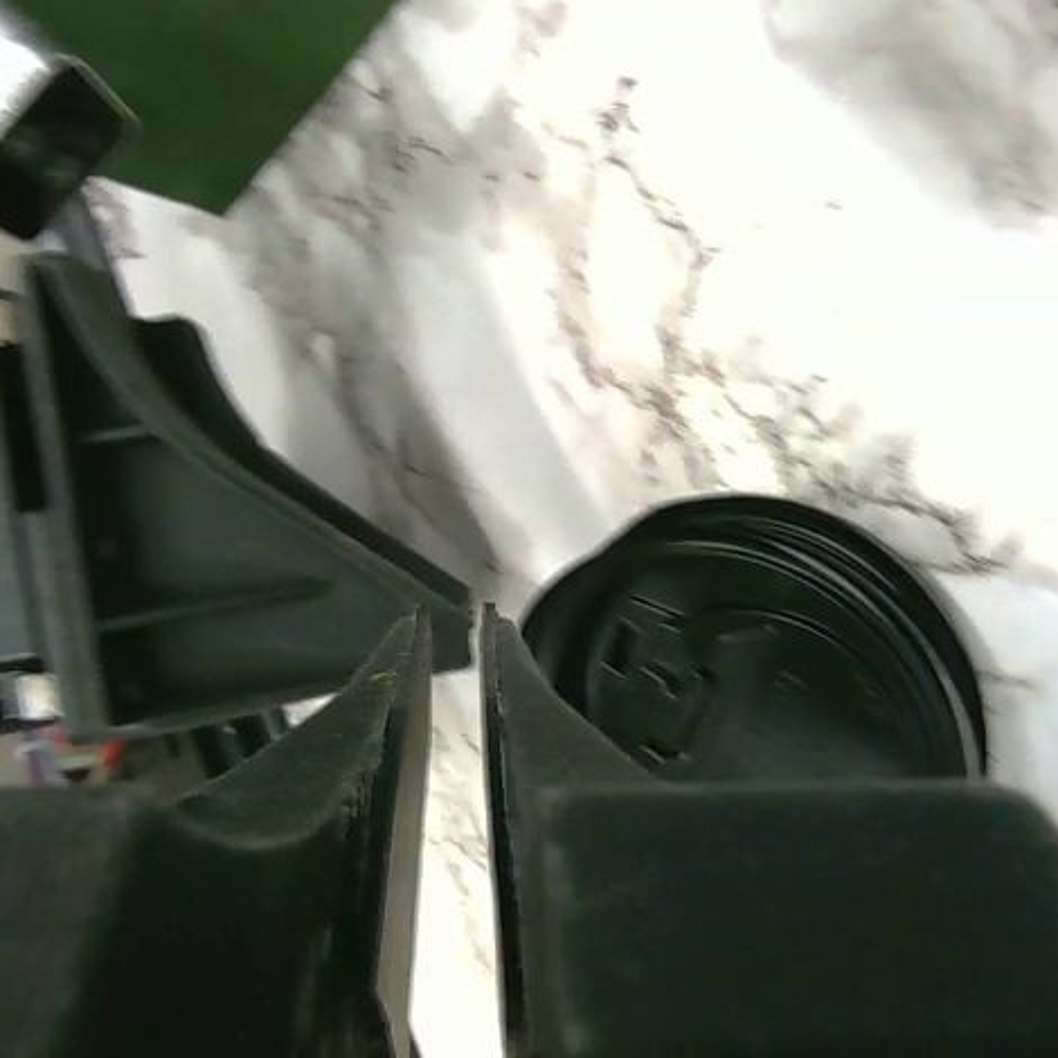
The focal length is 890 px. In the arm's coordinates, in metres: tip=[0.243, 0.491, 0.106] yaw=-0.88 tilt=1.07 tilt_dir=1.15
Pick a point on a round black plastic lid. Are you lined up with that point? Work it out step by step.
Round black plastic lid: pixel (748, 640)
Going straight down, the gripper lands at: (627, 618)
Gap right in the image ≈ 0.026 m
Gap up in the image ≈ -0.003 m
Image right, in the arm's axes = (cos(yaw), sin(yaw)) = (cos(-0.88), sin(-0.88)) = (0.637, -0.771)
Image up, in the arm's axes = (-sin(yaw), cos(yaw)) = (0.771, 0.637)
Move = gap right × image right + gap up × image up = 0.026 × (0.637, -0.771) + (-0.003) × (0.771, 0.637) = (0.014, -0.022) m
Goal = tip + move = (0.243, 0.491) + (0.014, -0.022) = (0.257, 0.469) m
Length of the move = √(0.014² + (-0.022)²) = 0.026 m
Lined up (within 0.02 m)? 0.026 ≥ 0.02, so no
